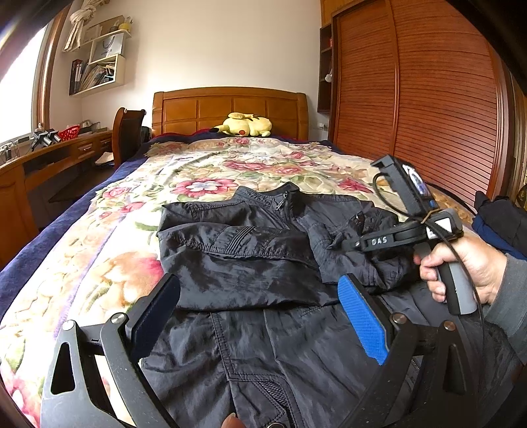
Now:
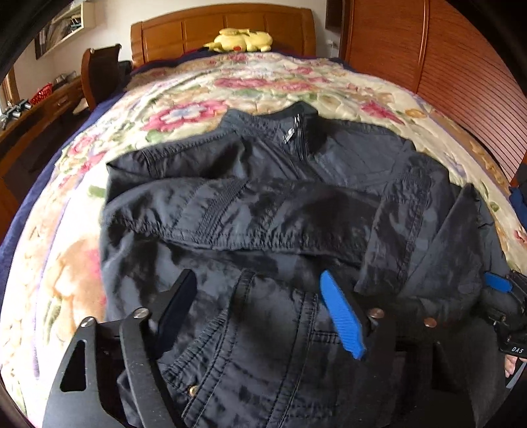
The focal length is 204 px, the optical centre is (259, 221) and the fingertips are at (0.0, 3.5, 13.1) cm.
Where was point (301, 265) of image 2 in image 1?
[284, 265]
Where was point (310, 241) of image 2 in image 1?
[289, 254]
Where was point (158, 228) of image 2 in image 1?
[201, 245]
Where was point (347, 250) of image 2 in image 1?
[311, 261]
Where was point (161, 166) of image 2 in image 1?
[200, 215]
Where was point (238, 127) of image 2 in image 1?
[246, 199]
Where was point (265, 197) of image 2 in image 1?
[264, 234]
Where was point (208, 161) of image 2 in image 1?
[228, 216]
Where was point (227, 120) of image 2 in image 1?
[239, 193]
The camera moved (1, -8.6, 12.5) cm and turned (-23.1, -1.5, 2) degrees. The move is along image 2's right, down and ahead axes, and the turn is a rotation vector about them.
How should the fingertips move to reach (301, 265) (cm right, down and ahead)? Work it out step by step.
In image 1: (284, 265)
Lens distortion: small
Corrected for the turn = (284, 265) rotated by (23.1, 1.5, -2) degrees = (289, 181)
Disparity in y = 181 − 265 = -84 px
Pixels from centre = 181 − 221 = -40 px
Depth = (focal length × move down − pixels from centre × move ahead) ÷ disparity = (204 × (-8.6) − (-40) × 12.5) ÷ (-84) = (-1754.4 − (-500)) ÷ (-84) = -1254.4 ÷ (-84) = 14.9 cm
Right of the camera ≈ 3.2 cm
Down from the camera ≈ 3.3 cm
From the fingertips = (right, down, depth) − fingertips = (3.2, 3.3, 14.9) − (0.0, 3.5, 13.1) = (3.2, -0.2, 1.8) cm
Between the fingers? no
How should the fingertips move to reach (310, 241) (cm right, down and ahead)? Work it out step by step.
In image 1: (289, 254)
Lens distortion: small
Corrected for the turn = (289, 254) rotated by (23.1, 1.5, -2) degrees = (295, 169)
Disparity in y = 169 − 241 = -72 px
Pixels from centre = 169 − 221 = -52 px
Depth = (focal length × move down − pixels from centre × move ahead) ÷ disparity = (204 × (-8.6) − (-52) × 12.5) ÷ (-72) = (-1754.4 − (-650)) ÷ (-72) = -1104.4 ÷ (-72) = 15.3 cm
Right of the camera = (x − centre x) × depth ÷ focal length = (310 − 259) × 15.3 ÷ 204 = 3.8 cm
Down from the camera = (y − centre y) × depth ÷ focal length = (241 − 221) × 15.3 ÷ 204 = 1.5 cm
From the fingertips = (right, down, depth) − fingertips = (3.8, 1.5, 15.3) − (0.0, 3.5, 13.1) = (3.8, -2.0, 2.2) cm
Between the fingers? no
